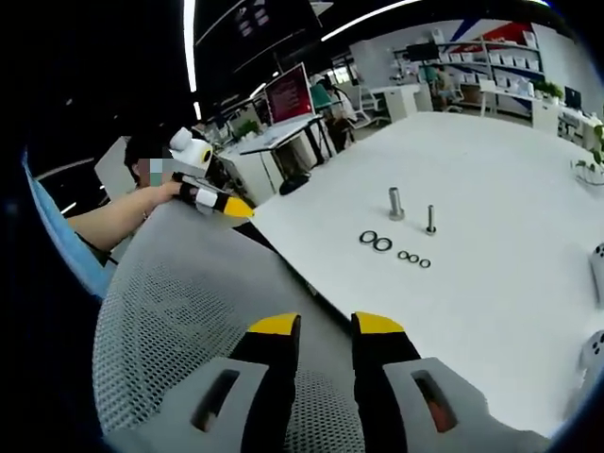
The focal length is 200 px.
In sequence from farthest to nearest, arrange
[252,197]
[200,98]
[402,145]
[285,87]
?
[200,98], [252,197], [285,87], [402,145]

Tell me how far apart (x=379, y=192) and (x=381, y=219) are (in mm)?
104

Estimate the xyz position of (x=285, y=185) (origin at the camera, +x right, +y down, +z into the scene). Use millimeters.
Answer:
(-108, -140, 671)

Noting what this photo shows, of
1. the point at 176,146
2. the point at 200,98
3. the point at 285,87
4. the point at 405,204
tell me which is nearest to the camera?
the point at 176,146

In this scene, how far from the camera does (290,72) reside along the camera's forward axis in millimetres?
685

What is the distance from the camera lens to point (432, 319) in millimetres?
211

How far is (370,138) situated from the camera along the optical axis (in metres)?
0.85

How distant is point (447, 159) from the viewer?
481 millimetres

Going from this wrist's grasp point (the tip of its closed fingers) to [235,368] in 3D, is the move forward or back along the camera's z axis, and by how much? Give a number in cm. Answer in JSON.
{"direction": "back", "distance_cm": 7.6}

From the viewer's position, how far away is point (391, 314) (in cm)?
24.3

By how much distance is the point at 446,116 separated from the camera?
2.668ft

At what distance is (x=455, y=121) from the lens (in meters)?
0.72

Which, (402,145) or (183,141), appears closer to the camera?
(183,141)

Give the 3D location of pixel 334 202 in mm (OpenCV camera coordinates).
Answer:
(46, -62, 520)

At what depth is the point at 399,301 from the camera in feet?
0.83

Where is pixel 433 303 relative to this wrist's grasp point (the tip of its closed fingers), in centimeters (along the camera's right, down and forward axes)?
(15.0, 5.1, 10.0)

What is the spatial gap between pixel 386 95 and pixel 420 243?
158.99 inches

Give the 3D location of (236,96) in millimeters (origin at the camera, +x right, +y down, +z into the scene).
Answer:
(-2086, -3350, 4064)

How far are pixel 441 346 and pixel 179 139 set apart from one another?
0.46 meters

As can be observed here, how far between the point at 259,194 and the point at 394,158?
6.858 feet

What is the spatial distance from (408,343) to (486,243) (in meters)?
0.30

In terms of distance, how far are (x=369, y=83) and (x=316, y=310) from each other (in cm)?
639.1

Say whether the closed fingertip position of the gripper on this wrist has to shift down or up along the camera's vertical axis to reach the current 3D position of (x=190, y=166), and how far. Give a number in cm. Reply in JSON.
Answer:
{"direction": "up", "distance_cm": 15.0}

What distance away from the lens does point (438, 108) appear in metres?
3.25

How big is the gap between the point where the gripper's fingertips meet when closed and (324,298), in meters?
0.20

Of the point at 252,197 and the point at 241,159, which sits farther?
the point at 252,197

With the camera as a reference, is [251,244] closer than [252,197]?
Yes
